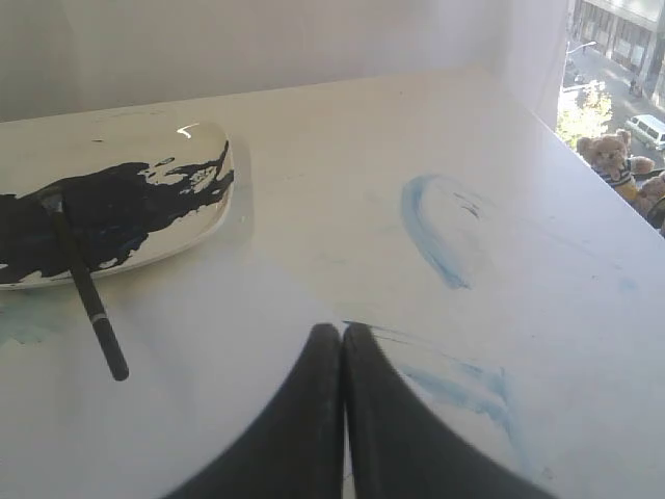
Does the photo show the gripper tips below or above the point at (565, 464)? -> Above
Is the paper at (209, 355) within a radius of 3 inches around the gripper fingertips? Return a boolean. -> False
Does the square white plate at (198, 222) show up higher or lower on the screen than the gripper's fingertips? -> Higher
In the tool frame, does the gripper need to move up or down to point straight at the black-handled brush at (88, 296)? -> down
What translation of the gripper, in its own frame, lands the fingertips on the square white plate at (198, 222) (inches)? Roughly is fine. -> left 4 / down 3 / forward 12
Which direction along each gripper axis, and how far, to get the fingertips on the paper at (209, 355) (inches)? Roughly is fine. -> left 3 / down 4 / forward 7
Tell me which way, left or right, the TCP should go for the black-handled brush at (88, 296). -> left
